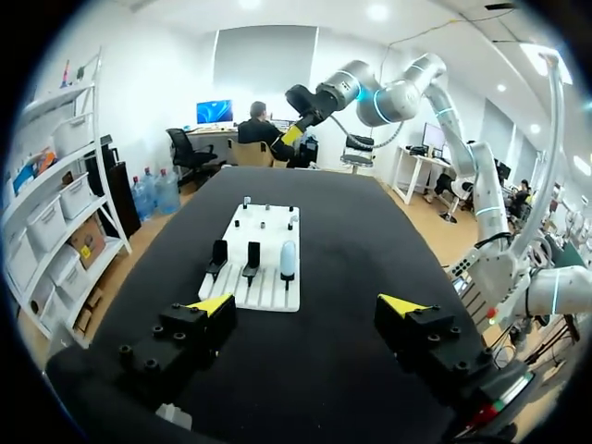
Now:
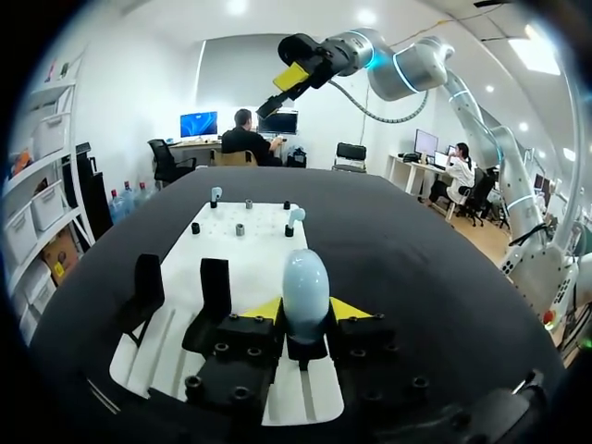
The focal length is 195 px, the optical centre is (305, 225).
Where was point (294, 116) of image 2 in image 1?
hidden
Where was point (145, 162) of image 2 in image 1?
[163, 147]
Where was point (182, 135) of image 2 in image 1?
[199, 122]
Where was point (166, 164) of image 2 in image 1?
[185, 151]
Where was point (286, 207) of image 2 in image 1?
[290, 210]
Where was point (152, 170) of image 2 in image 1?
[170, 155]
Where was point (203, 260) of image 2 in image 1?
[249, 242]
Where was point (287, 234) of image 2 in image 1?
[289, 228]
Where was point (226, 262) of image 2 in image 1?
[258, 243]
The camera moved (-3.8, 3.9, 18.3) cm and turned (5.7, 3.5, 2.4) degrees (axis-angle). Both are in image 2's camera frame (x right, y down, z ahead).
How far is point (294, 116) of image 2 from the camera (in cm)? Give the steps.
Match in image 1: hidden, so can't triangulate
Depth: about 223.5 cm
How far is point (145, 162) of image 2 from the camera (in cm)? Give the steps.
Match in image 1: (163, 147)
Lens distortion: too large to triangulate
Depth: about 173.0 cm
